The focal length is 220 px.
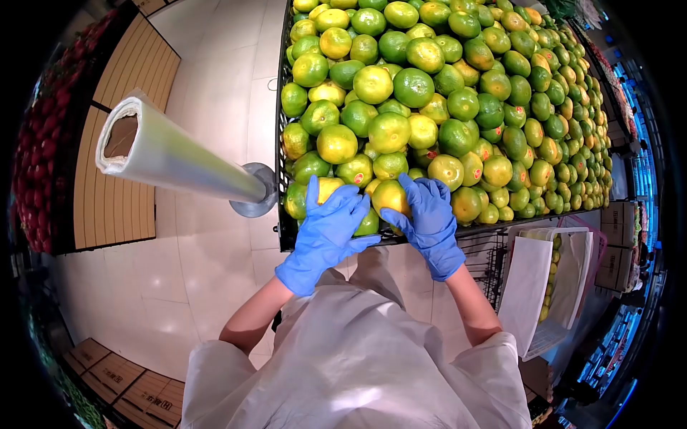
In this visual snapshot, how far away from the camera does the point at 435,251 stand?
0.29m

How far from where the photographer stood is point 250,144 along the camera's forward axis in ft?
4.22

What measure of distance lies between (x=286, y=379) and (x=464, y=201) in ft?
1.25

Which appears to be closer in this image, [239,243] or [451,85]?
[451,85]

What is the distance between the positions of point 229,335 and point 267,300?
10.2 cm

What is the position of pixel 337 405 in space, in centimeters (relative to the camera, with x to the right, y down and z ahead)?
(-0.4, 17.0, 14.7)

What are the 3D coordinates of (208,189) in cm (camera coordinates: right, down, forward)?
(-14.6, -3.3, 20.7)

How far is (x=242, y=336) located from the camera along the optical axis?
29.6 centimetres

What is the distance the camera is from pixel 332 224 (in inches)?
12.09

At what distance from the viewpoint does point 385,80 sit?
0.28 meters

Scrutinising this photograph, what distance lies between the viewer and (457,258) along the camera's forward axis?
28.6cm

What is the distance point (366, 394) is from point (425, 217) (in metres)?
0.23

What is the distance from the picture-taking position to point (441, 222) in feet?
0.94

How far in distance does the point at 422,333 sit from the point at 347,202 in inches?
10.48

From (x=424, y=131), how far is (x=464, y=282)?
24.4 cm

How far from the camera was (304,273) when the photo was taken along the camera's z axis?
0.994ft

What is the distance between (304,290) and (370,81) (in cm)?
32.9

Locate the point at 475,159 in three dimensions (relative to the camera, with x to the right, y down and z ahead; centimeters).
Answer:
(24.3, -11.0, 33.6)

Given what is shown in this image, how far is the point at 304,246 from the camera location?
0.31 m
